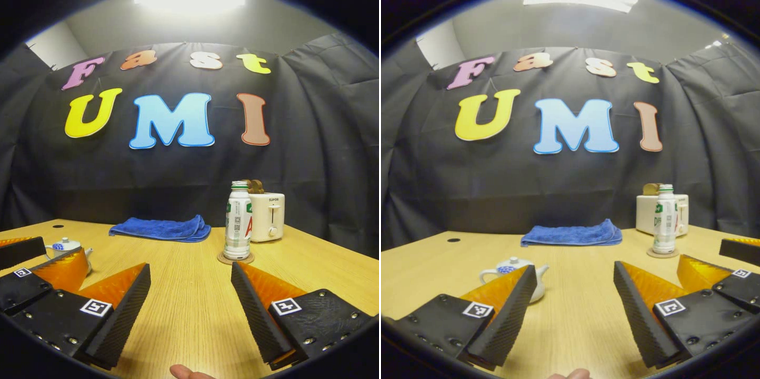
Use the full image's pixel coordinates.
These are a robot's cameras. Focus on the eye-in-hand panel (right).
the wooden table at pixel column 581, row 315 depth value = 17.9 cm
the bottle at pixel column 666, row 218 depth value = 37.2 cm
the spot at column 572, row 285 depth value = 27.6 cm
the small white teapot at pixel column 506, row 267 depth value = 22.7 cm
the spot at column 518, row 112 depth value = 71.5 cm
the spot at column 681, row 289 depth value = 7.3 cm
